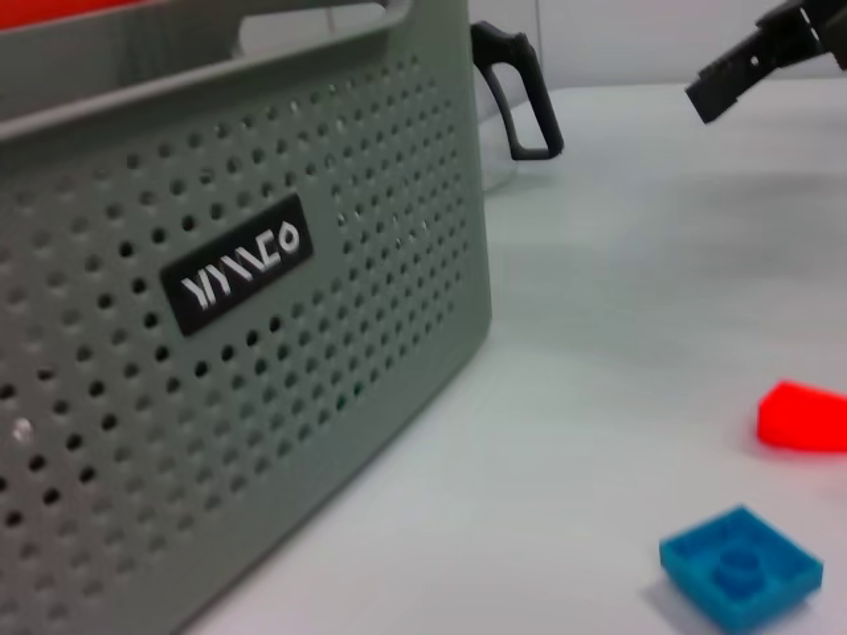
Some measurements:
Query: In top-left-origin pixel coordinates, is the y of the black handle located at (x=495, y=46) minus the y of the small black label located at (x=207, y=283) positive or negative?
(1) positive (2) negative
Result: 2
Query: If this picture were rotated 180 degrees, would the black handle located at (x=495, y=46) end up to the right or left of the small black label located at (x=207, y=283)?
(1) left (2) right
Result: 1
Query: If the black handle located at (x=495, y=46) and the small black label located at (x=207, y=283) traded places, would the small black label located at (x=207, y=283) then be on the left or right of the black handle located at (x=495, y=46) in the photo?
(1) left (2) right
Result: 2
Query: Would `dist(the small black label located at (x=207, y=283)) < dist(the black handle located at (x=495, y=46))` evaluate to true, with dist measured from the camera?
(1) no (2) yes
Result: 2
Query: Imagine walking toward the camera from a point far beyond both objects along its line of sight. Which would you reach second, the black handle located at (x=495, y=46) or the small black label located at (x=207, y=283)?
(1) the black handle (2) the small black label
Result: 2
